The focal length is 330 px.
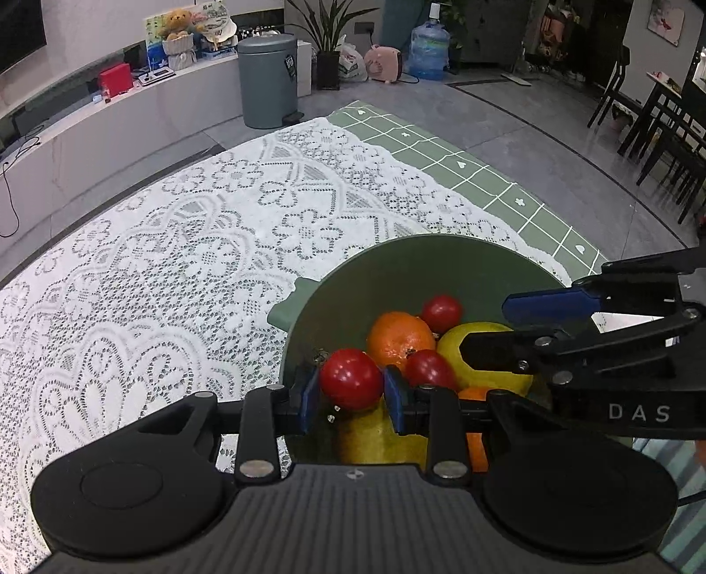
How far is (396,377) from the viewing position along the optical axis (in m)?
0.13

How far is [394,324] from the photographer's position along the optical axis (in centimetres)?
21.2

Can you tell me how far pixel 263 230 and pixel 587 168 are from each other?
6.221 feet

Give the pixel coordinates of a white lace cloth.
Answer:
[176, 264]

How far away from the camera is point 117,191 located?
3.286 feet

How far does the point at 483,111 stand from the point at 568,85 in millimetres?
2889

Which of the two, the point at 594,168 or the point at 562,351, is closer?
the point at 562,351

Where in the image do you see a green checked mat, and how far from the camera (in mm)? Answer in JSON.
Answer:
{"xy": [485, 177], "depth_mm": 402}

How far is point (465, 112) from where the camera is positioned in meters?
1.55

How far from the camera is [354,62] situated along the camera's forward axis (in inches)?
61.10

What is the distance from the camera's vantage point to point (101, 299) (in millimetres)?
251

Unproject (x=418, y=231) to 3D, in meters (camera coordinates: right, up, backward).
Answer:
(0.064, 0.064, -0.322)

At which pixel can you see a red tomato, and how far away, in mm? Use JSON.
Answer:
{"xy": [351, 384], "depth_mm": 143}

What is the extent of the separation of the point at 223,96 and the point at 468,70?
2.11m

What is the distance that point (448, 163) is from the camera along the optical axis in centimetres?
41.5

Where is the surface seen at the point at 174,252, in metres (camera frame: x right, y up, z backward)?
(-0.178, 0.042, -0.291)

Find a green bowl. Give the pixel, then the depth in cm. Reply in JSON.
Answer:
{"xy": [397, 261], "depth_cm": 20.6}

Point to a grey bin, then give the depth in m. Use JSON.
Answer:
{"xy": [266, 79], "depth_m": 1.082}

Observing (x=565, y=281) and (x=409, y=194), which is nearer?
(x=565, y=281)

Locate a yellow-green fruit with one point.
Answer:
[452, 345]

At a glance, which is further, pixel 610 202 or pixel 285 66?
pixel 610 202

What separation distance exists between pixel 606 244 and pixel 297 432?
1395 millimetres

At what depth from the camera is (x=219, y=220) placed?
0.32 meters
